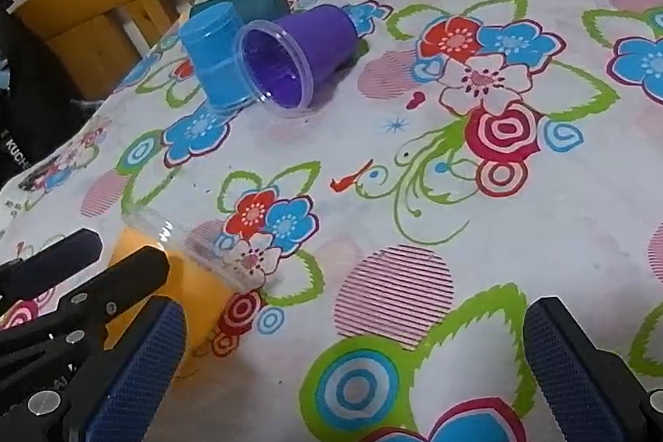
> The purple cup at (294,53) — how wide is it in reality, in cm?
approximately 9.3 centimetres
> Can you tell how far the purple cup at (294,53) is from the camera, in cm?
approximately 32.3 centimetres
